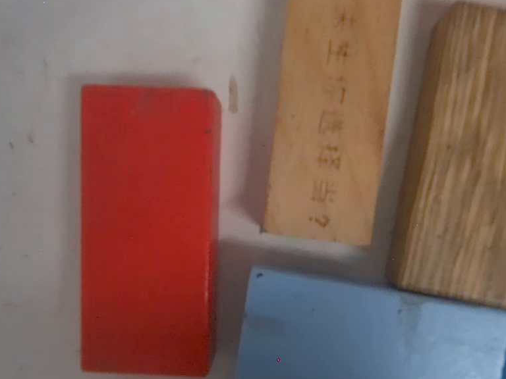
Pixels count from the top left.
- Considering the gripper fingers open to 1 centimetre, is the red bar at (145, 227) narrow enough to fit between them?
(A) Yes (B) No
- B
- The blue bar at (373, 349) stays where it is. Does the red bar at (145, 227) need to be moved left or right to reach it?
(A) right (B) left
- A
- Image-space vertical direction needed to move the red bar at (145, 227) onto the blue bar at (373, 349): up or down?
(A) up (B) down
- B
